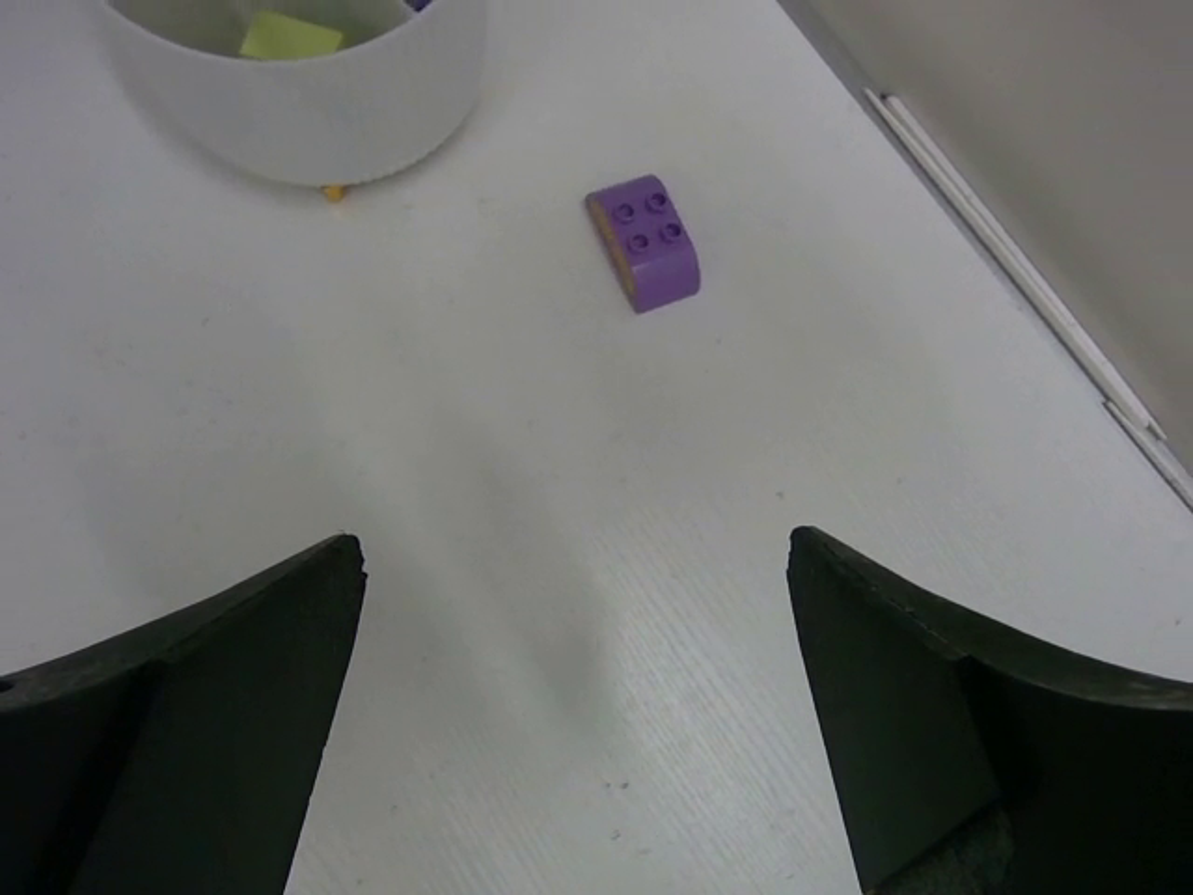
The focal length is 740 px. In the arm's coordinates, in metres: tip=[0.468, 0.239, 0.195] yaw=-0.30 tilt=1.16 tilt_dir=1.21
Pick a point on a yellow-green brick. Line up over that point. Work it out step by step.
Yellow-green brick: pixel (289, 34)
Spot straight below the gripper: (535, 609)
Offset right in the picture: about -0.094 m
Offset up in the picture: about 0.194 m
Picture right, in the arm's axes = (cos(yaw), sin(yaw)) = (cos(-0.30), sin(-0.30)) = (0.955, -0.296)
Picture up, in the arm's axes = (-sin(yaw), cos(yaw)) = (0.296, 0.955)
Move = offset right * picture right + offset up * picture up = -0.094 * (0.955, -0.296) + 0.194 * (0.296, 0.955) = (-0.032, 0.213) m
Target = tip + move = (0.468, 0.239) + (-0.032, 0.213) = (0.436, 0.452) m
Distance to move = sqrt((-0.032)^2 + 0.213^2) = 0.215 m
Lined up to begin with (within 0.02 m)? 0.215 >= 0.02, so no
